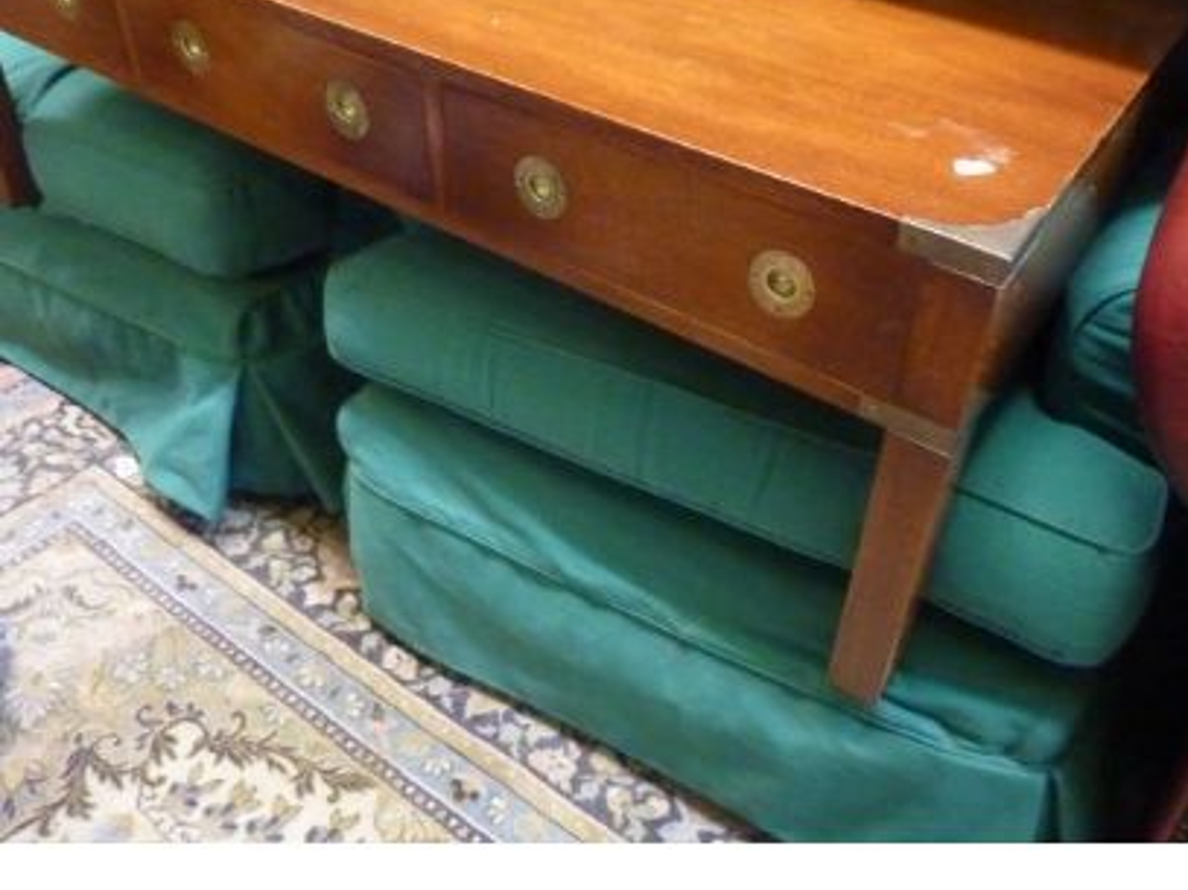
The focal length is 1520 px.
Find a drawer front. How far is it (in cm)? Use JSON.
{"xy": [678, 240], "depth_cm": 106.7}
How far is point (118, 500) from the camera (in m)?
1.694
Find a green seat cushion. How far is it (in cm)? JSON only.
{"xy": [751, 442], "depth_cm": 121.7}
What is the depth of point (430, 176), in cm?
117.3
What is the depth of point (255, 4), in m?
1.190
